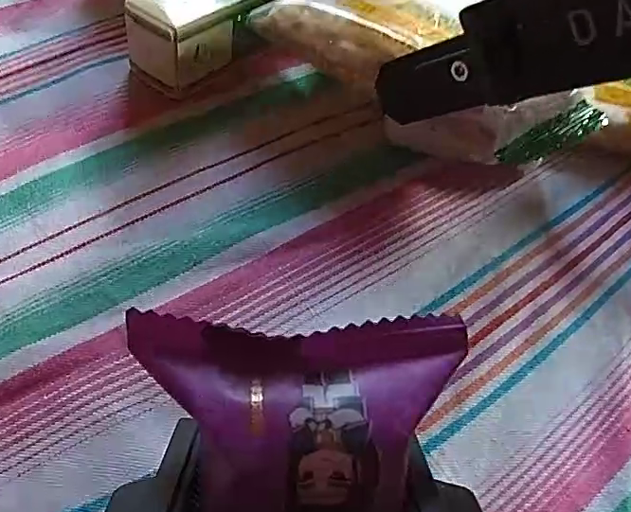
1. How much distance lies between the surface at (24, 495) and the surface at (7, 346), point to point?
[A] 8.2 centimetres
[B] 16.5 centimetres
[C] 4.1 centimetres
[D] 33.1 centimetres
[C]
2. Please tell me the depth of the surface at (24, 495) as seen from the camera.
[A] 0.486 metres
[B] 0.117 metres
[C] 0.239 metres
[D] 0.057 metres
[B]
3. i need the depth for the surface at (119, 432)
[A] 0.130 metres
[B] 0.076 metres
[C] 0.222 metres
[A]
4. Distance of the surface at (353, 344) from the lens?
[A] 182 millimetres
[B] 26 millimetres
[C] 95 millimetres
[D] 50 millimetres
[C]
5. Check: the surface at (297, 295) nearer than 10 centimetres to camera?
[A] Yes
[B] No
[B]
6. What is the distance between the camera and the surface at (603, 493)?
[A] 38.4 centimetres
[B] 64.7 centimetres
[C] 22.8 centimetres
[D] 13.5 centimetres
[D]
